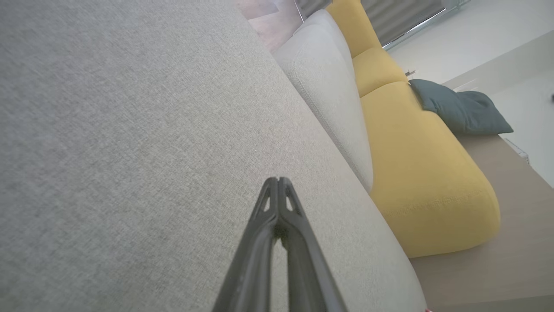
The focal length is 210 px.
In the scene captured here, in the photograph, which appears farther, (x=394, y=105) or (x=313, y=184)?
(x=394, y=105)

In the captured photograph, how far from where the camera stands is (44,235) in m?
0.09

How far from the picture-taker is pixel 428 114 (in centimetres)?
103.8

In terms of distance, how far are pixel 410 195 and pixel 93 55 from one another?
0.85m

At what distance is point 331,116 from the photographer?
0.64 metres

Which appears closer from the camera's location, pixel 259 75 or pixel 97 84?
pixel 97 84

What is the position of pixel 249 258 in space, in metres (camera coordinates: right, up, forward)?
(-0.008, -0.027, 0.062)

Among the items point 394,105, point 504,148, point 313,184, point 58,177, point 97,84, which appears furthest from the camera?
point 394,105

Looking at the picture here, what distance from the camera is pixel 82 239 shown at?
0.333ft

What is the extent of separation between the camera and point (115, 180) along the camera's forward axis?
11.9 cm

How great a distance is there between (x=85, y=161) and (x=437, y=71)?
2384 mm

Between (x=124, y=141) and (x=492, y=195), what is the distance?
93.8cm

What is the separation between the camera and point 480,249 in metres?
0.73

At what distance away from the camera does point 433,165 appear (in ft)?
2.47

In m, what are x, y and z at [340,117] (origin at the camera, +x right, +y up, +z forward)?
(0.203, 0.153, 0.674)

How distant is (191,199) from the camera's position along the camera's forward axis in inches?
5.83

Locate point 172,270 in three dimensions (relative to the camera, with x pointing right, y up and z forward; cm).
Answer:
(-6.3, -6.4, 12.7)

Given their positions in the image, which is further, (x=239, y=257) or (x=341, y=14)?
(x=341, y=14)

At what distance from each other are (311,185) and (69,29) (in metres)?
0.26

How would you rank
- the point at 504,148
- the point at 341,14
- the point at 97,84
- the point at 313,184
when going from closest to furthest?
the point at 97,84 < the point at 313,184 < the point at 504,148 < the point at 341,14

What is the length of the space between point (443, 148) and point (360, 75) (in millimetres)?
1297

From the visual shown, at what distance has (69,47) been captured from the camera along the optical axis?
123mm

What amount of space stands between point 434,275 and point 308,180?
32.75 inches
